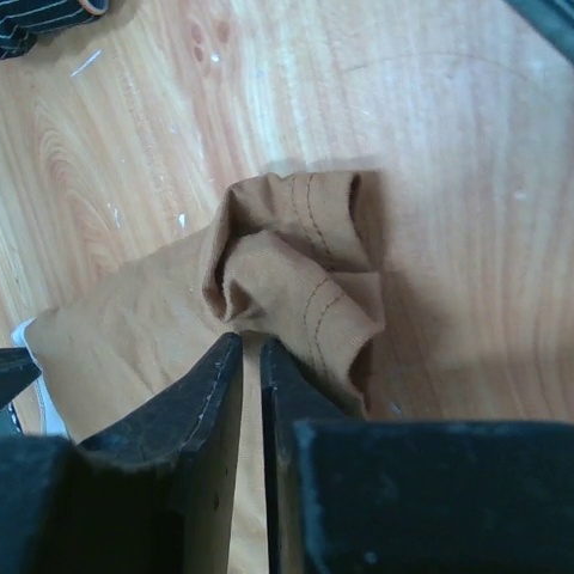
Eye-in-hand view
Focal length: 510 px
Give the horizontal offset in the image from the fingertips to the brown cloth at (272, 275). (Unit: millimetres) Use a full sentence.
I need to move sideways to line up with the brown cloth at (272, 275), and the move is 6 mm right.
